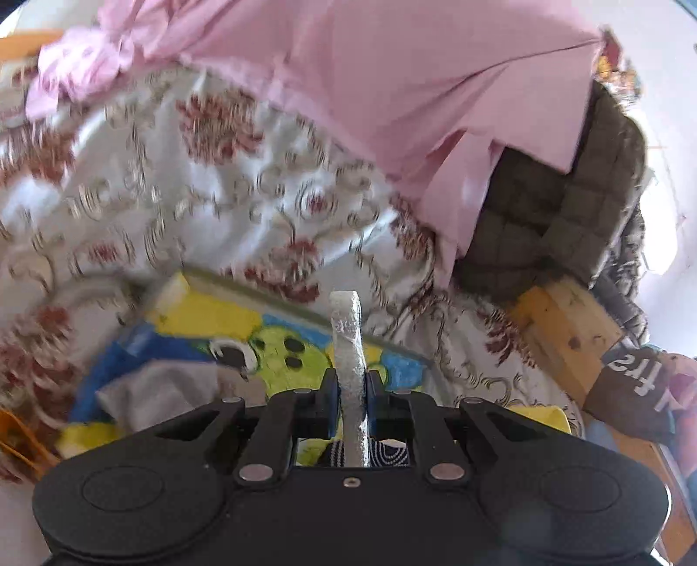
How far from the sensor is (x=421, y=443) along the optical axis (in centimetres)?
7.1

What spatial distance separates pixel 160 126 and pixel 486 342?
60.9 centimetres

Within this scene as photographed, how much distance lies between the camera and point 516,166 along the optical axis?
0.591m

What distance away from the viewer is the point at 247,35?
1.770 feet

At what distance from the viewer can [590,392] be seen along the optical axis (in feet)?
1.397

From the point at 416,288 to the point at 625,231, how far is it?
1.988 ft

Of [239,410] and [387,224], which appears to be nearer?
[239,410]

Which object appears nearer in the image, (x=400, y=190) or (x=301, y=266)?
(x=301, y=266)

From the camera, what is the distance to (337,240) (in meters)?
0.442

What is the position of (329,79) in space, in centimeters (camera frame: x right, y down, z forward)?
(-5.8, -54.0, 65.9)

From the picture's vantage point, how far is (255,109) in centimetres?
45.0

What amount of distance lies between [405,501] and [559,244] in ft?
2.021

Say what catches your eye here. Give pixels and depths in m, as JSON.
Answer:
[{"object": "colourful cartoon mat", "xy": [244, 335], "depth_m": 0.330}, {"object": "floral bedspread", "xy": [174, 187], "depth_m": 0.334}, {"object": "grey cloth", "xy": [161, 388], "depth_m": 0.181}, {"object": "white sock", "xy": [346, 335], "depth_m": 0.131}]

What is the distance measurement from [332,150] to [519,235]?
40.9 cm

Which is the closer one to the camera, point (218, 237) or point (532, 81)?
point (218, 237)

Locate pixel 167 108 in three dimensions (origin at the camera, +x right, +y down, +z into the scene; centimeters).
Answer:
(-27.3, -28.3, 35.8)

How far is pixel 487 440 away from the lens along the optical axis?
0.069 metres

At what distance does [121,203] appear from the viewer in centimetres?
28.4
